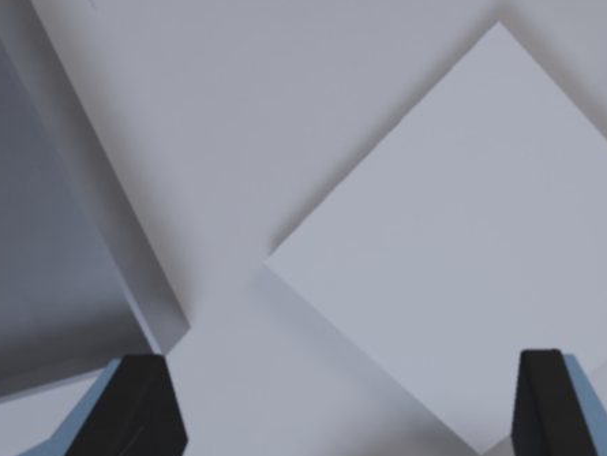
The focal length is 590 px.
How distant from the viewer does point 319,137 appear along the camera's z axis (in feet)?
0.568

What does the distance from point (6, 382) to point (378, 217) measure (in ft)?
0.453

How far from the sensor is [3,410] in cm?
23.0

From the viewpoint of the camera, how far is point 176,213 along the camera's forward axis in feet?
0.627

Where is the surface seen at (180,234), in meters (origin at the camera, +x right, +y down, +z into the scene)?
(-0.037, 0.002, 0.193)

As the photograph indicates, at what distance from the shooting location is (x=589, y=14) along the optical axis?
5.74 inches

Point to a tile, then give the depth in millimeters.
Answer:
[490,242], 164 millimeters

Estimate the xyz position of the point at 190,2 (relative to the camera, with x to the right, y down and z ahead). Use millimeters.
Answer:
(-29, -61, 171)

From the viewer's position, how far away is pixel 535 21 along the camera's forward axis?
150 millimetres

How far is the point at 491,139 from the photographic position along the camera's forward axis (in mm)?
156

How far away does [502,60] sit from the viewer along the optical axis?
149 millimetres

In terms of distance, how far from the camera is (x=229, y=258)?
0.629ft
